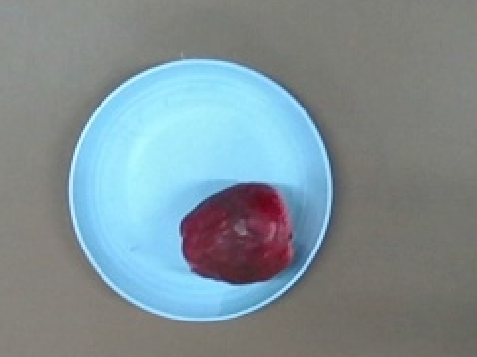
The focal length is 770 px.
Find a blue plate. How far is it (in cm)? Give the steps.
Pixel: (190, 129)
Edge pixels: (69, 190), (332, 190)
Apparent size = 332 - 69 = 263 px
Actual size ≈ 19.8 cm
Distance from the camera = focal length · actual size / apparent size = 770 · 19.8 / 263 = 58.0 cm
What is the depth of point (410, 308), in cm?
61.5
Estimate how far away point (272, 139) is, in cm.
58.5
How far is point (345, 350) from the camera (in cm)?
62.5
